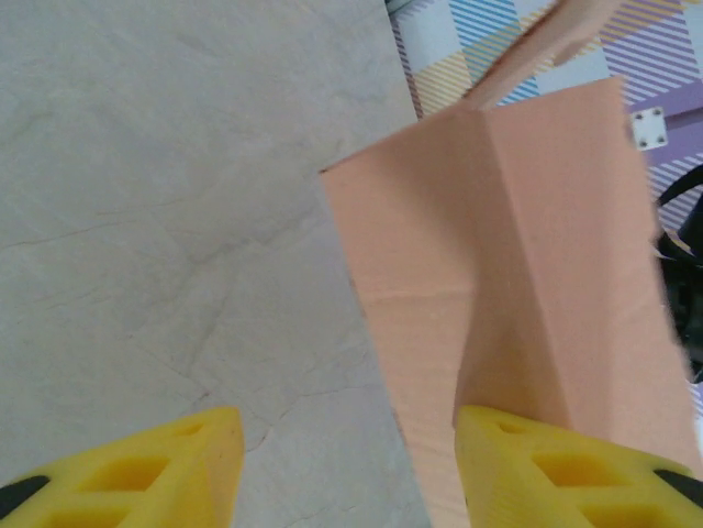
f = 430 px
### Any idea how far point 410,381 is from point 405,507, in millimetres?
357 mm.

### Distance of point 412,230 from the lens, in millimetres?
91 mm.

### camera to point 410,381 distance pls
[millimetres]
104 mm.

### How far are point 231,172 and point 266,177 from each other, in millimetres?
36 mm.

